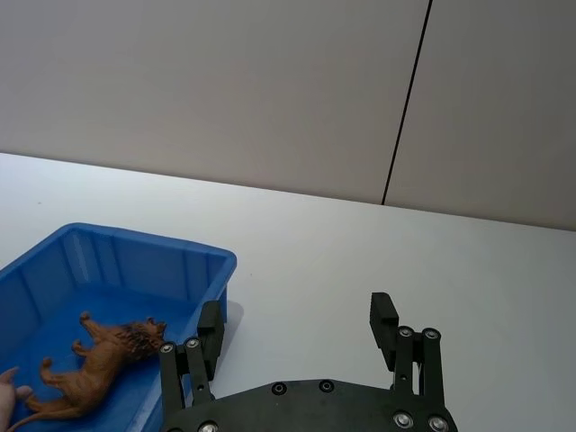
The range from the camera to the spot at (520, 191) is 54.3 cm.
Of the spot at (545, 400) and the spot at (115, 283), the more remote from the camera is the spot at (115, 283).
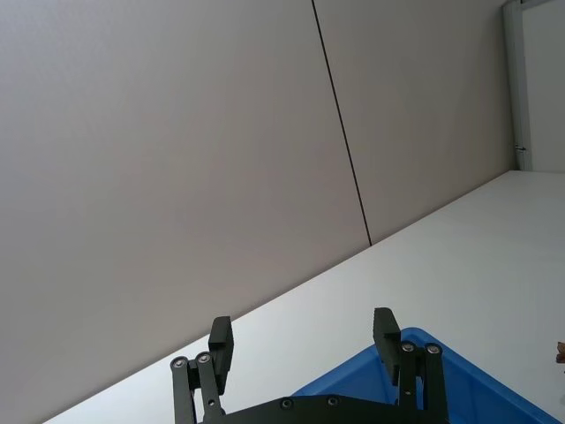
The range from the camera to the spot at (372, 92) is 61.3 cm.
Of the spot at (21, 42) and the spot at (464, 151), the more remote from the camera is the spot at (464, 151).
